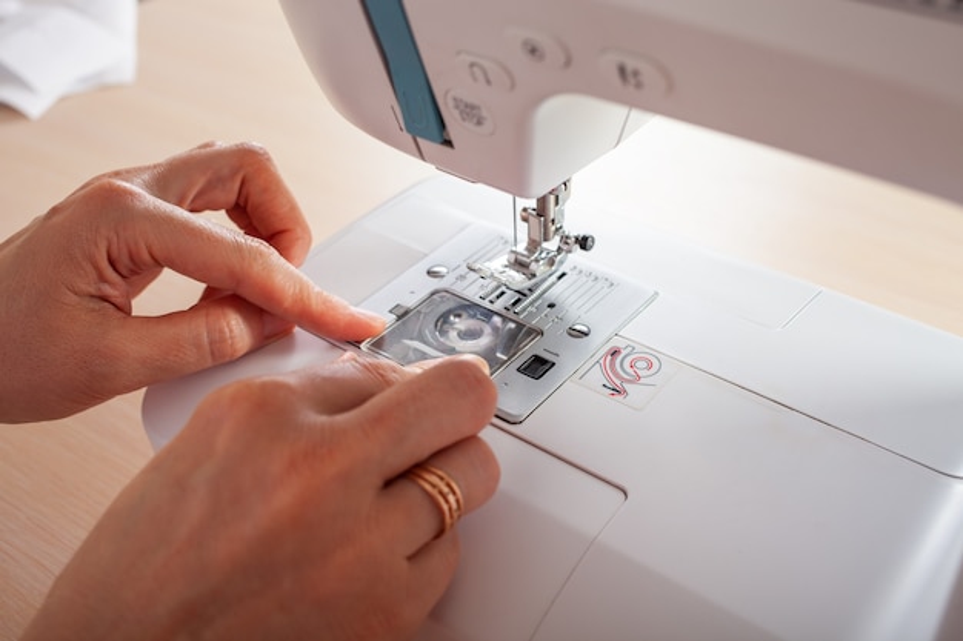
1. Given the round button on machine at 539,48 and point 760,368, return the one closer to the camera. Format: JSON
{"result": "round button on machine at 539,48"}
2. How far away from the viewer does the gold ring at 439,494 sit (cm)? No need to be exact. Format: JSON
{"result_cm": 39}
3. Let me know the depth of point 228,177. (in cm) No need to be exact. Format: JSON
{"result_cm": 49}
